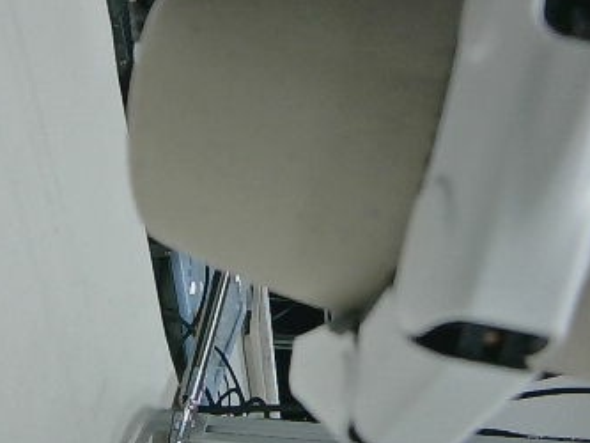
Less than 0.1 meters between the lens and the spot at [516, 85]?
Answer: yes
Less than 0.15 meters between the lens and the spot at [415, 351]?
Answer: yes
Less than 0.18 meters between the lens and the spot at [504, 54]?
Answer: yes
Less than 0.7 meters between the lens and the spot at [98, 147]?
Answer: yes
Less than 0.04 meters between the lens and the spot at [215, 73]?
Answer: no
Less than 0.04 meters between the lens and the spot at [326, 163]?
Answer: no
Depth reading at the spot at [500, 11]? Answer in a sentence.
Answer: The spot at [500, 11] sits about 0.08 meters away.
